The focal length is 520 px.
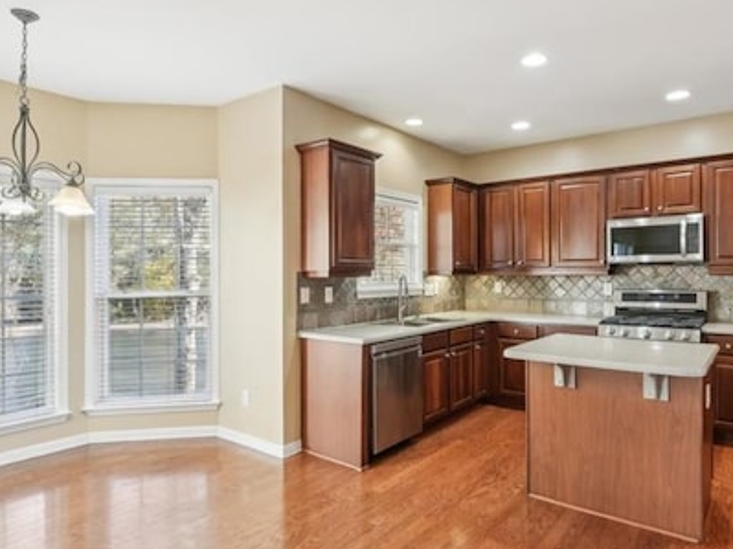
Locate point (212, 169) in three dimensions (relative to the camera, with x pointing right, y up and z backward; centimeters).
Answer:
(-126, 86, -440)

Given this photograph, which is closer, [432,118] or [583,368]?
[583,368]

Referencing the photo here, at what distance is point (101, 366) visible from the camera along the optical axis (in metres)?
4.32

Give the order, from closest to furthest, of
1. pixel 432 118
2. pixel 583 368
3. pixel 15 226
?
1. pixel 583 368
2. pixel 15 226
3. pixel 432 118

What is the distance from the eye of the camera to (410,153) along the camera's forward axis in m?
5.32

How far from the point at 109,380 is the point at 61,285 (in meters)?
0.84

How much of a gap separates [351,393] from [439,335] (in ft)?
3.83

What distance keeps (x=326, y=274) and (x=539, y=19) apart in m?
2.18

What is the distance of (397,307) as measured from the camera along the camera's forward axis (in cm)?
511

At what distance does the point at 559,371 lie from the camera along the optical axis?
9.80 ft

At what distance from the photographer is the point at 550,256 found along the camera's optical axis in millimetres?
5248

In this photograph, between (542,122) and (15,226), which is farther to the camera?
(542,122)

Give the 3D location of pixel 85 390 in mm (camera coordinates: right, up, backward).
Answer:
(-2223, -922, -4286)

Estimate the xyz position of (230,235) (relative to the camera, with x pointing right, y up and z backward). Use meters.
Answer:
(-1.09, 0.31, -4.31)

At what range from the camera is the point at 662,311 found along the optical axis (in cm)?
470

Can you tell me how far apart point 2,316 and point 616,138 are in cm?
547

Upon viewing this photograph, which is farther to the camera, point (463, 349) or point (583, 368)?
point (463, 349)

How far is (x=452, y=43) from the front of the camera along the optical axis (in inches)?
125

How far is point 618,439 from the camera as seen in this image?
2805 mm

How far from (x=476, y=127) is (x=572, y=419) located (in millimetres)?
3041

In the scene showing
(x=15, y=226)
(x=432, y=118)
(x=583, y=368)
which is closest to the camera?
(x=583, y=368)

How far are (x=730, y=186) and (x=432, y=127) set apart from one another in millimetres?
2617

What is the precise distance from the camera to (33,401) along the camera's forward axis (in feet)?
13.3
